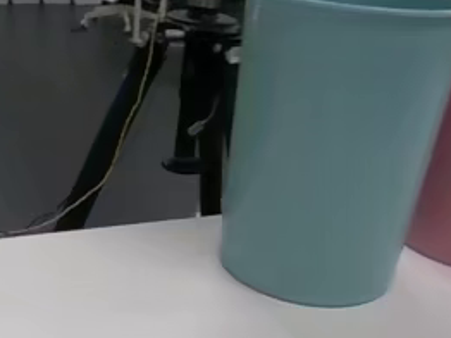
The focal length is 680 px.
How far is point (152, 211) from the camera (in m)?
2.670
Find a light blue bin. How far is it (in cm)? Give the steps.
Pixel: (338, 116)
Opposite edges: (235, 131), (432, 151)
Apparent span = sqrt((432 - 235)^2 + (151 - 131)^2) = 198 px
Real span: about 14.2 cm
Distance = focal length * real span / apparent span = 680 * 14.2 / 198 = 48.8 cm
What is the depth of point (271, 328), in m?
0.495
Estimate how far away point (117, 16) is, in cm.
607.5
